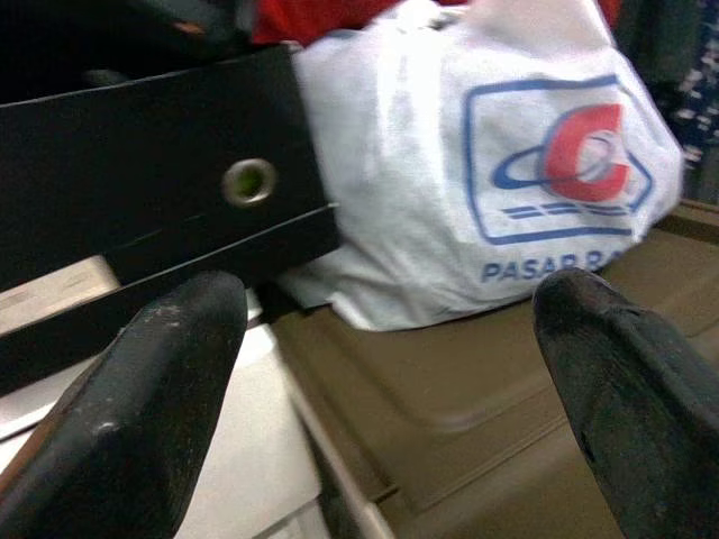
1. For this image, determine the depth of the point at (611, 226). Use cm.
Close to 32cm.
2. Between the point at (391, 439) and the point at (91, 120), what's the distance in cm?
I'd say 21cm.
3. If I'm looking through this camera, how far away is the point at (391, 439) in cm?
That's 24cm.
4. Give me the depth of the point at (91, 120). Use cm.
The camera is 21cm from the point at (91, 120).
